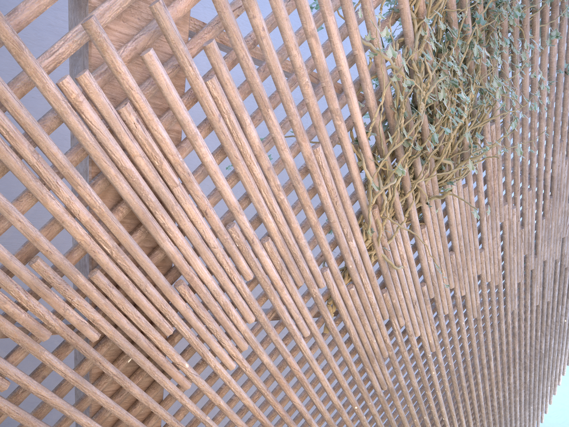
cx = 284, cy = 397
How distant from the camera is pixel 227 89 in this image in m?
1.19

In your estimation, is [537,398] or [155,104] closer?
[155,104]

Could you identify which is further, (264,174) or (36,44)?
(36,44)

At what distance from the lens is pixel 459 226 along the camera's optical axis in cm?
219

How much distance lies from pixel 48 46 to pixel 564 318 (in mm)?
4102

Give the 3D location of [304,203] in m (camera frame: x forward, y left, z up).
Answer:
(1.51, -0.07, 0.64)

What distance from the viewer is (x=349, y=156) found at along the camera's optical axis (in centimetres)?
155

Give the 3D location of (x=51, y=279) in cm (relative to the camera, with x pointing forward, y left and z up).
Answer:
(109, 56, 28)

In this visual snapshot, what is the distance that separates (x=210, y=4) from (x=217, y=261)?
192 centimetres

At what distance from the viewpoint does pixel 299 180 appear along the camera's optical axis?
4.76 feet

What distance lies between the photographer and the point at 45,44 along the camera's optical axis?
6.82 ft

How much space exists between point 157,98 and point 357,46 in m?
0.67

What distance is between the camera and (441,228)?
211 centimetres

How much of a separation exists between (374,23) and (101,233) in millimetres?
1068

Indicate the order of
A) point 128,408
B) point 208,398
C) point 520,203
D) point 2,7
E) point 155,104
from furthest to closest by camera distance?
point 208,398 → point 520,203 → point 2,7 → point 128,408 → point 155,104

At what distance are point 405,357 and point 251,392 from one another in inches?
63.2

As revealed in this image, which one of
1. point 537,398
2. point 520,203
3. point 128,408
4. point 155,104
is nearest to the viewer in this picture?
point 155,104

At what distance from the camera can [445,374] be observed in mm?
2782

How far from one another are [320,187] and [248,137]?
1.08 feet

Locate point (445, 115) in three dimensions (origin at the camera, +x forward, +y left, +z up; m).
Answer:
(1.71, -0.60, 1.05)

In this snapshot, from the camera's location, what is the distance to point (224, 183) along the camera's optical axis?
129cm

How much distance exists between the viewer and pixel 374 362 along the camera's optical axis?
7.20 feet

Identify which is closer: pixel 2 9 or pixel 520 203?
pixel 2 9
